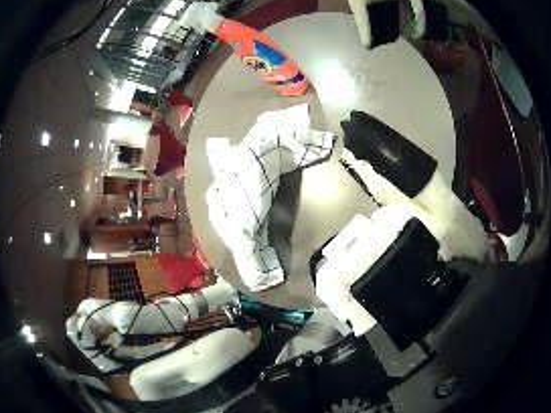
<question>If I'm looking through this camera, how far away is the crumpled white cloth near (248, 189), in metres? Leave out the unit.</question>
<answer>0.257</answer>
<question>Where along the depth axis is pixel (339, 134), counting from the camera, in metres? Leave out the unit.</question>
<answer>0.251</answer>
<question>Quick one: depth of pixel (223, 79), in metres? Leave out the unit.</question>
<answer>0.505</answer>
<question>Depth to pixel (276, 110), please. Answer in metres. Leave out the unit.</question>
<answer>0.338</answer>
